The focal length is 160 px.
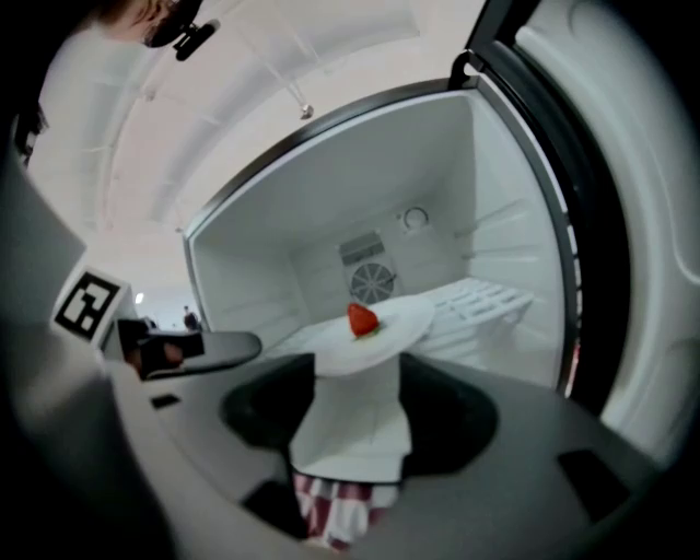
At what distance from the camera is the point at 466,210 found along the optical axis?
18.7cm

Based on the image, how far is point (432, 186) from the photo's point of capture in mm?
240

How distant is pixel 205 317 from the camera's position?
17.3cm

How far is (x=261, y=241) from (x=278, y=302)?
0.118 meters

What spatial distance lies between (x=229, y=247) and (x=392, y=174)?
253 mm

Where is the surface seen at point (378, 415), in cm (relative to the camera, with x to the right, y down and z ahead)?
(5.2, 27.1, 26.5)

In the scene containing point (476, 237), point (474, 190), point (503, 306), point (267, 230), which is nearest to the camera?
point (503, 306)

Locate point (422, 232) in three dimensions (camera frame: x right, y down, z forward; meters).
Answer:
(0.131, -0.082, 0.288)

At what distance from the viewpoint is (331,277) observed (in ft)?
1.118

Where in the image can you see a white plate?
[396,329]

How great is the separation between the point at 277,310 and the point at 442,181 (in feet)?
1.175

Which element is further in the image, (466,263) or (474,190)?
(466,263)

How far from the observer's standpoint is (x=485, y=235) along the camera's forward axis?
16.6cm

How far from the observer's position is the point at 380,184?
0.671 ft

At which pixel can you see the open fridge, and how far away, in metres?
(329,207), 0.228 metres

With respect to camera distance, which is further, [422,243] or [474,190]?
[422,243]

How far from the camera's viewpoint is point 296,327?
32.3cm

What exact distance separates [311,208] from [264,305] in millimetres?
180

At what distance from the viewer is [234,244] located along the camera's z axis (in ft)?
0.714
